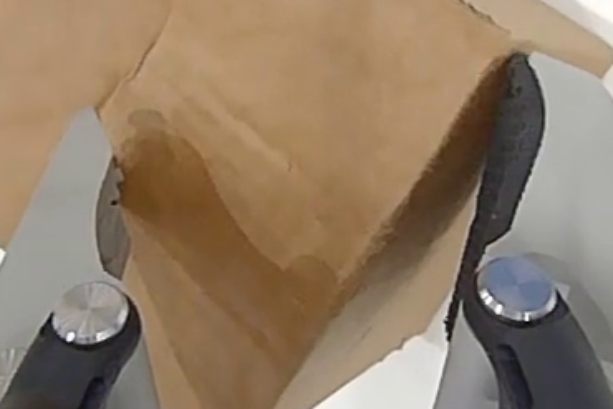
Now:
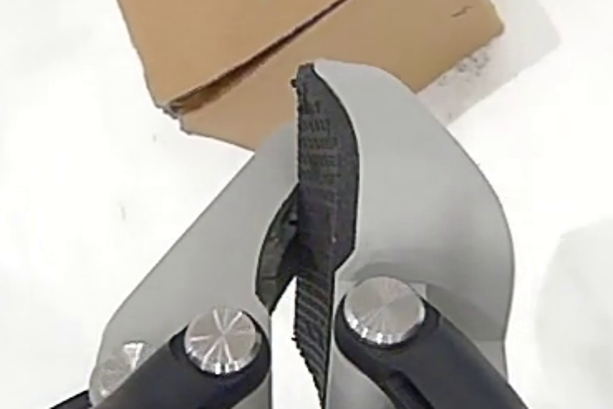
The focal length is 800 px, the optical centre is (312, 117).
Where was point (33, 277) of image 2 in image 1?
out of view
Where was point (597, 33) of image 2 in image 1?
out of view
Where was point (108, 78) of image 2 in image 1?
hidden
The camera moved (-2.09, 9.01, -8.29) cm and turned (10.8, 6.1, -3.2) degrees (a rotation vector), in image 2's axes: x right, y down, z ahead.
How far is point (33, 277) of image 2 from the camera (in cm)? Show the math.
Same point in image 1: out of view, so can't triangulate
Depth ≈ 31.6 cm
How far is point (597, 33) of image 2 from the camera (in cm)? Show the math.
Same point in image 1: out of view, so can't triangulate
Depth ≈ 23.7 cm
